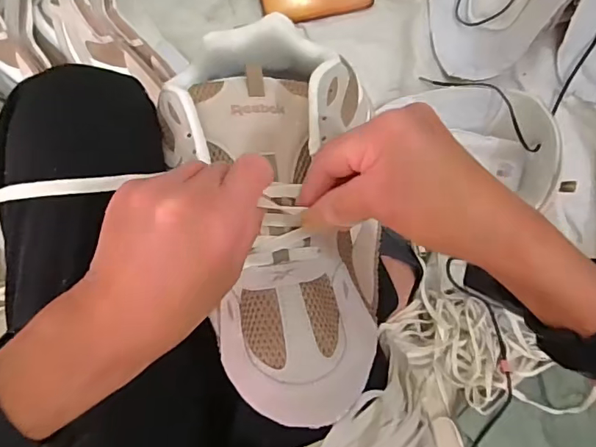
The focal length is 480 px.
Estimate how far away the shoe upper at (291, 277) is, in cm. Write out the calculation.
Edge pixels: (234, 28), (340, 421)
Physical span ≈ 26.9 cm
Span in the image = √((340 - 234)² + (421 - 28)²) = 407 px
Distance = focal length · physical span / span in the image = 480 · 26.9 / 407 = 31.7 cm
